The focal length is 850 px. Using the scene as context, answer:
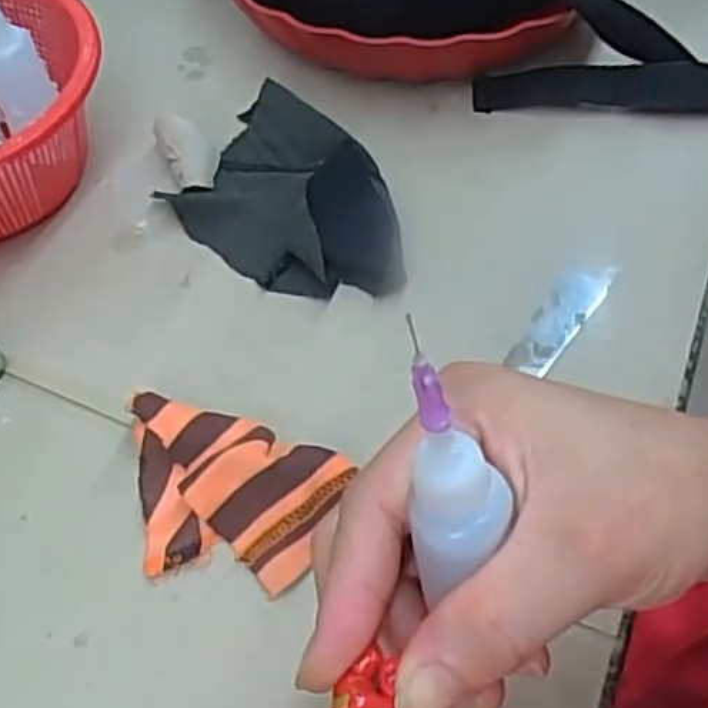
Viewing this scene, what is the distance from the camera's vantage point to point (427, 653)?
7.55 inches

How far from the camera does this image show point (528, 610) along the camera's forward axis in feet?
0.624

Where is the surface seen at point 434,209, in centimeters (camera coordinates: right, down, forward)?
(4.0, -7.2, 41.4)

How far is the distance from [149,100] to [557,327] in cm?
25.3

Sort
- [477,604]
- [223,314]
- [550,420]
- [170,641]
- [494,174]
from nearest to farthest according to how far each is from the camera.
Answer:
[477,604]
[550,420]
[170,641]
[223,314]
[494,174]

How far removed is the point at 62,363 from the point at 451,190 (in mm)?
204

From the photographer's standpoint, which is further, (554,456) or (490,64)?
(490,64)

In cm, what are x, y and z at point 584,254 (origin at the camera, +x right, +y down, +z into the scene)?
(11.0, -4.8, 40.8)

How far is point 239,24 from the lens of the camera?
0.467 meters

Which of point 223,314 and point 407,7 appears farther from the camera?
point 407,7

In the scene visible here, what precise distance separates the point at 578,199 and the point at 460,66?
0.091 meters

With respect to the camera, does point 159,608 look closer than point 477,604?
No

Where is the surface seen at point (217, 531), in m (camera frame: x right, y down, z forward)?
(-0.053, 0.068, 0.329)

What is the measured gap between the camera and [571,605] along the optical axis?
190 millimetres

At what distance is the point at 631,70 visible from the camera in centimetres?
44.3

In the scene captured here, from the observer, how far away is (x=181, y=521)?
327 millimetres

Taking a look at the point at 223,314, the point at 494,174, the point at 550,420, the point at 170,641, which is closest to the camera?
the point at 550,420

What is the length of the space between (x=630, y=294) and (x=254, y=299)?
0.172 m

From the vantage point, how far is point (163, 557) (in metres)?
0.325

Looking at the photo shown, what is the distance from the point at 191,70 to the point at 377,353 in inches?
8.45

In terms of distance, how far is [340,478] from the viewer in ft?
1.069

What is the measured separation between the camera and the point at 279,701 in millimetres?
298

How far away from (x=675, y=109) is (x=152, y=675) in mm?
369
